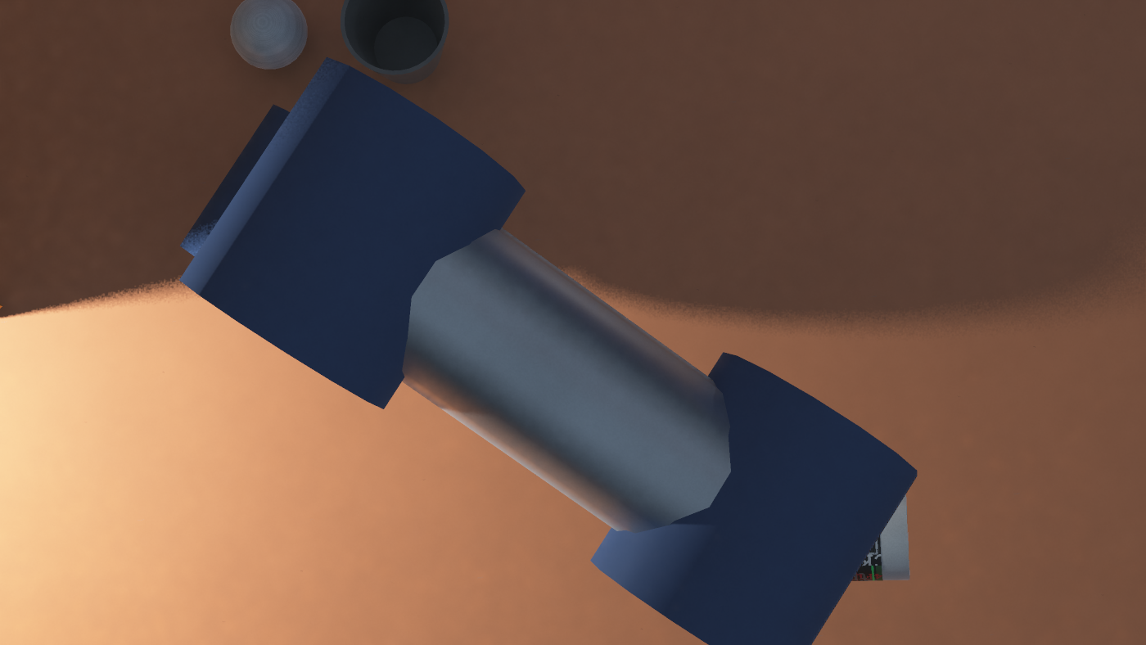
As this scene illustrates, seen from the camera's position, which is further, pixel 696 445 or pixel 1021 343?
pixel 1021 343

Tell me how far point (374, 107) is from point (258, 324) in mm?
96

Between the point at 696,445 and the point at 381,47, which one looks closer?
the point at 696,445

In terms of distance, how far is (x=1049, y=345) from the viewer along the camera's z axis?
1.290 m

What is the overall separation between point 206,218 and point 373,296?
0.447 meters

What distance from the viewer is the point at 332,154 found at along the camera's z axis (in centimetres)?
67.3

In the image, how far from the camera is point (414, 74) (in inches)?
48.56

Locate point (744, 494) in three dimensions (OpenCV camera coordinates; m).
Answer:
(0.071, 0.071, 0.707)

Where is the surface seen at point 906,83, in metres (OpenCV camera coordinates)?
(0.254, -0.182, 1.302)

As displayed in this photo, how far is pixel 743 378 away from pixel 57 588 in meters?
0.734

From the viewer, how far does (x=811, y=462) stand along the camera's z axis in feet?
2.318

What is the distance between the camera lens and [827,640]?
4.182ft

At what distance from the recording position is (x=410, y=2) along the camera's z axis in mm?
1271

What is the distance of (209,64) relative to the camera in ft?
4.269

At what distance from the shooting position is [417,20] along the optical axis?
1300mm

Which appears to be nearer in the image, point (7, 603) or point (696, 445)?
point (696, 445)

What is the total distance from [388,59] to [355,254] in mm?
654

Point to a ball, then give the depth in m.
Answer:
(268,33), 1.247 m
